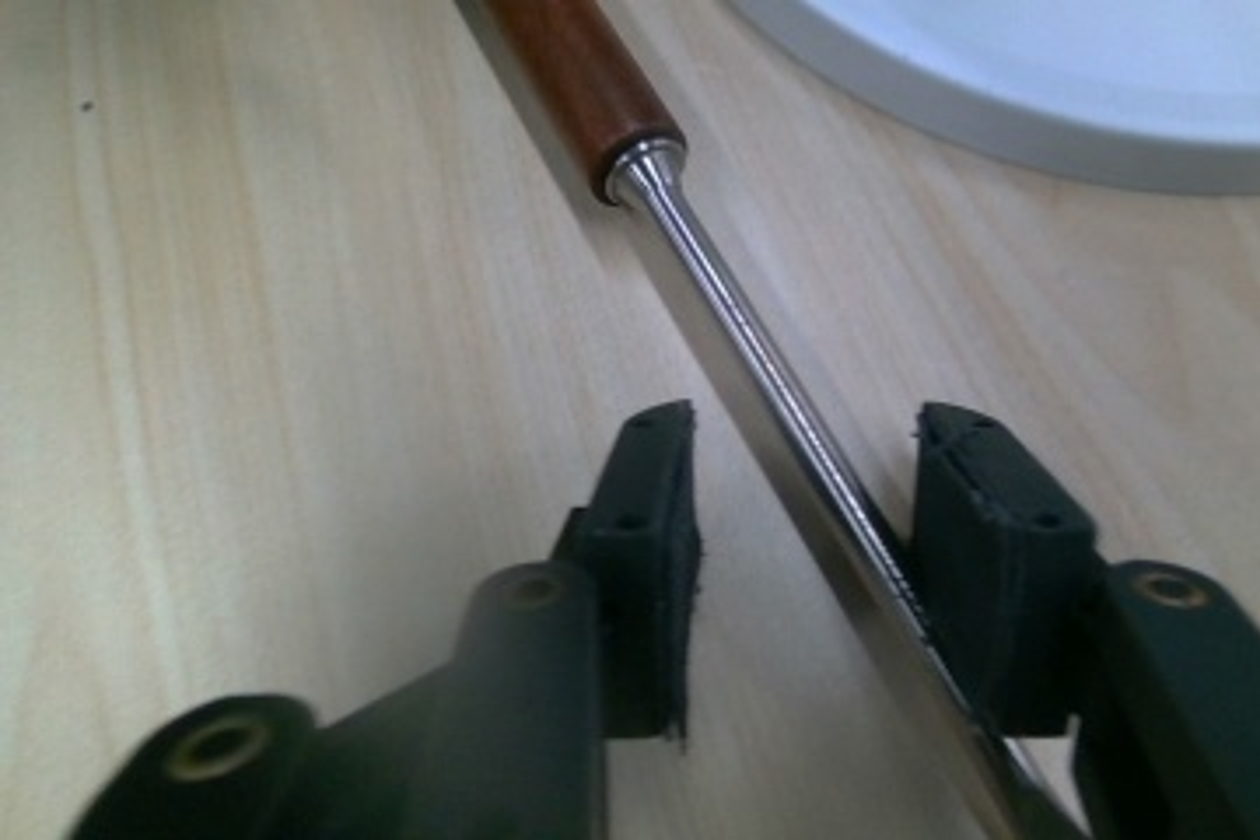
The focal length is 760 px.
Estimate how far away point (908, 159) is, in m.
0.13
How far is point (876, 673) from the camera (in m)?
0.10
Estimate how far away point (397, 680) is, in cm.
10.3
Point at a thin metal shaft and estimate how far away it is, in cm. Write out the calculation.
Location: (852, 540)
Edges: (788, 512), (852, 476)
Apparent size = √((852 − 788)² + (512 − 476)²) = 73 px
Physical size ≈ 1.1 cm
Depth = focal length × physical size ÷ apparent size = 760 × 1.1 ÷ 73 = 11.5 cm
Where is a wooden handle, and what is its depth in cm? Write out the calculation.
Location: (589, 82)
Edges: (542, 105), (627, 55)
Apparent size = √((627 − 542)² + (105 − 55)²) = 99 px
Physical size ≈ 1.6 cm
Depth = focal length × physical size ÷ apparent size = 760 × 1.6 ÷ 99 = 12.3 cm
